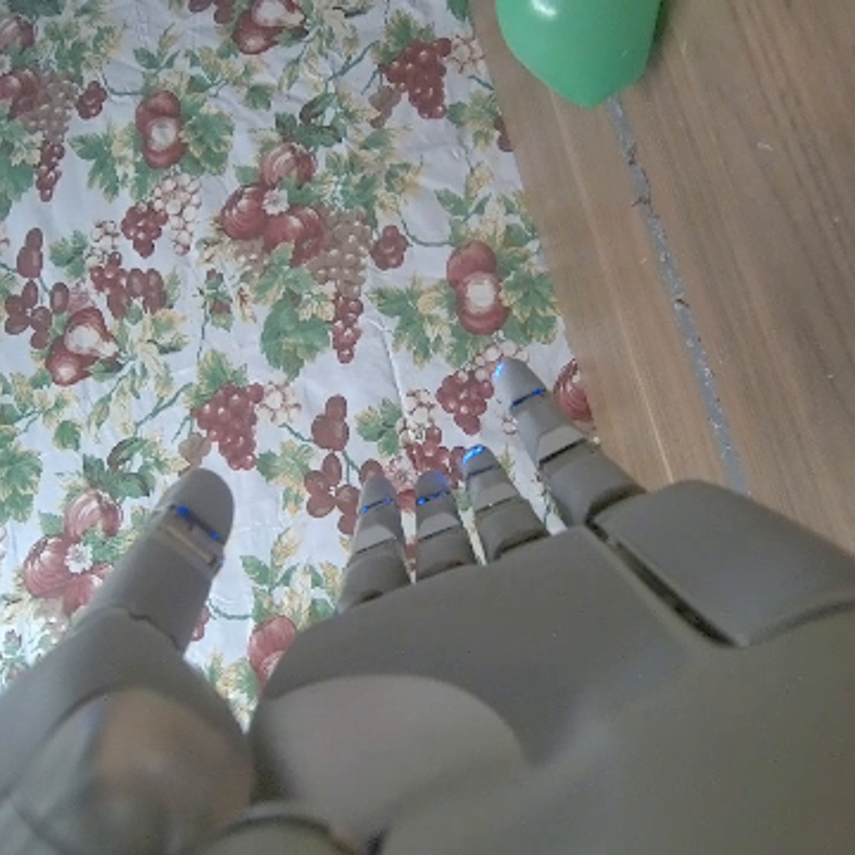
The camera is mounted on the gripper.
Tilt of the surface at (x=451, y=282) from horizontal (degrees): 89
